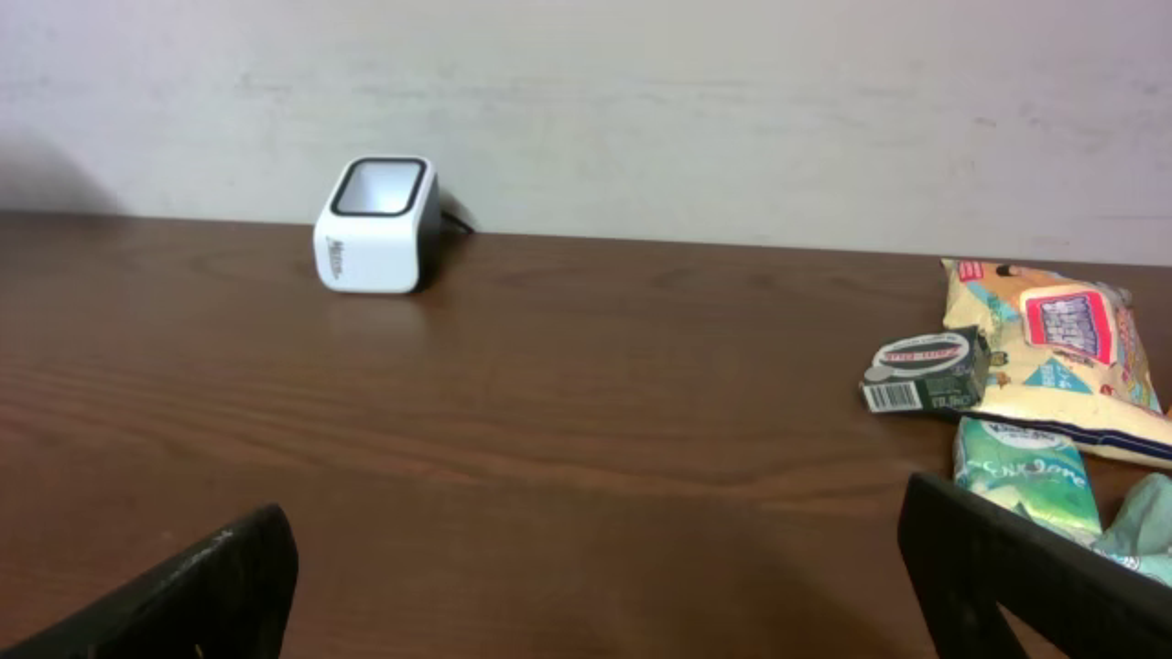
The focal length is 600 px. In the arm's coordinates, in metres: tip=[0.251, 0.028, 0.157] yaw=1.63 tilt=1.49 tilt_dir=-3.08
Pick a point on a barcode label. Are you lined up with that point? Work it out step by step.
Barcode label: at (889, 396)
Going straight down, the gripper lands: below the image
Error right in the image ≈ 0.189 m
Error up in the image ≈ 0.232 m
Image right, in the arm's axes = (cos(yaw), sin(yaw)) = (cos(1.63), sin(1.63)) = (-0.059, 0.998)
Image up, in the arm's axes = (-sin(yaw), cos(yaw)) = (-0.998, -0.059)
Move = error right * image right + error up * image up = 0.189 * (-0.059, 0.998) + 0.232 * (-0.998, -0.059) = (-0.243, 0.175) m
Goal = tip + move = (0.251, 0.028) + (-0.243, 0.175) = (0.008, 0.203) m
Length of the move = sqrt((-0.243)^2 + 0.175^2) = 0.299 m
Lined up (within 0.02 m)? 0.299 >= 0.02, so no
